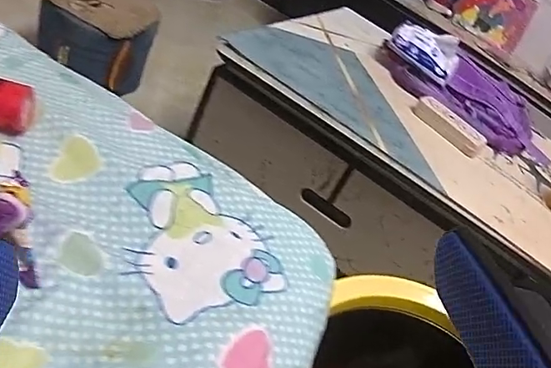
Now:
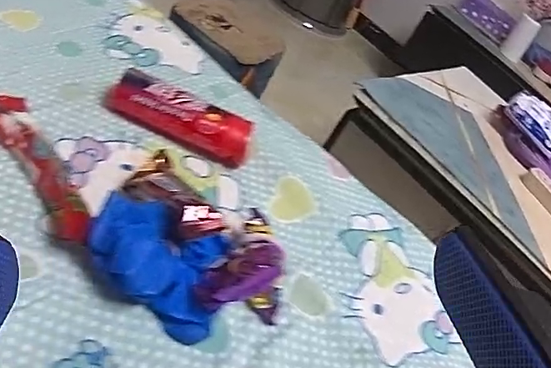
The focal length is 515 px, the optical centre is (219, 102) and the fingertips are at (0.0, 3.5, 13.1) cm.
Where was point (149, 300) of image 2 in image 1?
out of view
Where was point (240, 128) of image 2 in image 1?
[16, 94]
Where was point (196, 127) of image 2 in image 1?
out of view
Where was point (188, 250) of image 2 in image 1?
out of view
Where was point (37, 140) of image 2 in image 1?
out of view
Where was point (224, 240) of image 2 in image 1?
out of view
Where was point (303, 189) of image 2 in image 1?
[89, 146]
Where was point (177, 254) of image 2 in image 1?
out of view
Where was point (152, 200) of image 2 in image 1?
out of view
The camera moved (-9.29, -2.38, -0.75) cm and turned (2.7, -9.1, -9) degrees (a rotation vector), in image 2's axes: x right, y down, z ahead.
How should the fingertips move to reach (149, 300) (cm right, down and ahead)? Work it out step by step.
Same point in image 1: out of view, so can't triangulate
Depth ≈ 21.7 cm
Right of the camera ≈ -3.1 cm
Down from the camera ≈ 8.9 cm
Offset = (right, down, depth) − fingertips = (-3.1, 8.9, 21.7) − (0.0, 3.5, 13.1) = (-3.1, 5.4, 8.6) cm
Between the fingers? no
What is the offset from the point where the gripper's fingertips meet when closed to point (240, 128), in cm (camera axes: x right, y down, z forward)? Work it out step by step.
Same point in image 1: (16, 94)
Lens distortion: too large to triangulate
Depth ≈ 32.9 cm
Right of the camera = (x − centre x) × depth ÷ focal length = (240 − 219) × 32.9 ÷ 515 = 1.3 cm
Down from the camera = (y − centre y) × depth ÷ focal length = (128 − 102) × 32.9 ÷ 515 = 1.7 cm
Offset = (right, down, depth) − fingertips = (1.3, 1.7, 32.9) − (0.0, 3.5, 13.1) = (1.3, -1.8, 19.8) cm
Between the fingers? no
